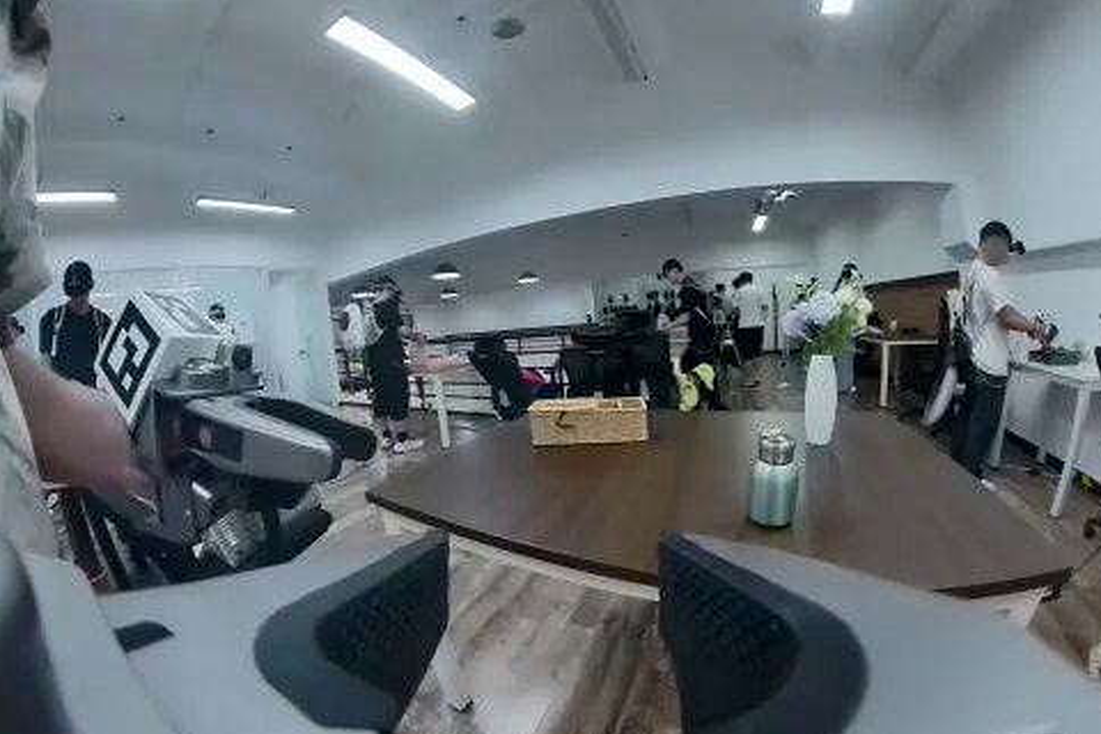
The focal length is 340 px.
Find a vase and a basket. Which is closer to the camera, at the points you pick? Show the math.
Vase: at (822, 400), depth ~ 68.0 cm
Basket: at (588, 423), depth ~ 88.6 cm
Comparison: 68.0 < 88.6
Answer: vase
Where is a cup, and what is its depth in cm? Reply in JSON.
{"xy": [776, 482], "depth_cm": 43.8}
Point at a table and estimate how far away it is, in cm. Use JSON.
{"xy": [595, 519], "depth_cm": 53.6}
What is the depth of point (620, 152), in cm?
288.2
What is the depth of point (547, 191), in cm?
326.7
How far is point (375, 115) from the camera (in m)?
3.069
